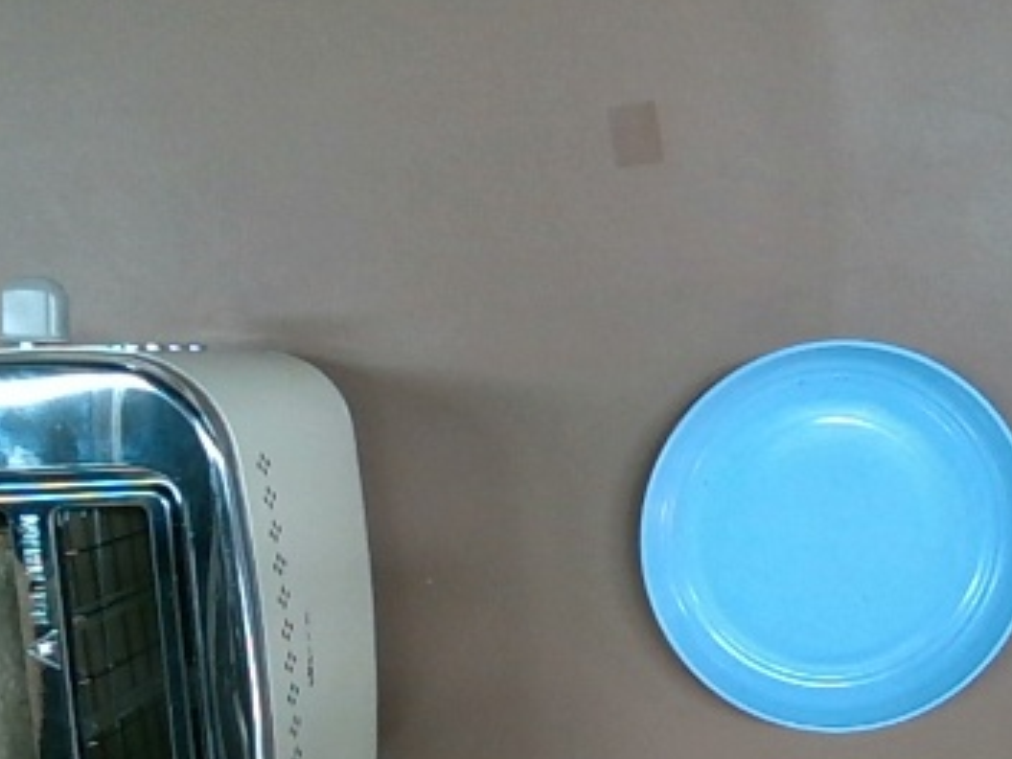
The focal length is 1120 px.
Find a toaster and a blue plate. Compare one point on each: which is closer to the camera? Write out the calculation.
Toaster: at (171, 484), depth: about 39.7 cm
Blue plate: at (840, 493), depth: about 56.9 cm
Compare the depths: 39.7 < 56.9
Closer: toaster
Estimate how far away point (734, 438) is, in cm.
56.4
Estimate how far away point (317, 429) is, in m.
0.506
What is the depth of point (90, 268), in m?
0.568
